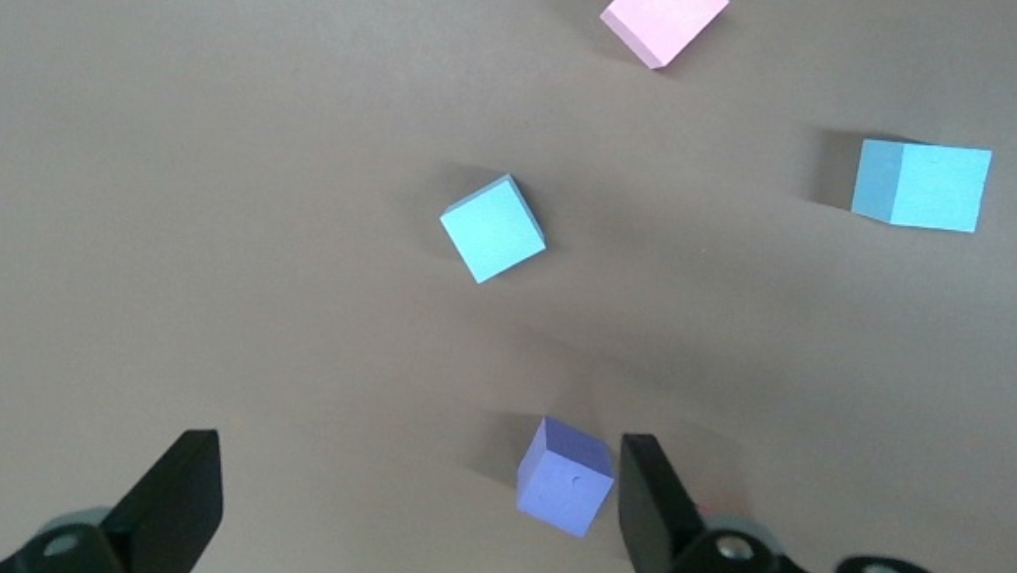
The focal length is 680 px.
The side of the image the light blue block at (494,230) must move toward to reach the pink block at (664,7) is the right.
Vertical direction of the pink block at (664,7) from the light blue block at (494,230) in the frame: up
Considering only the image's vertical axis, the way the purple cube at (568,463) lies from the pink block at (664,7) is down.
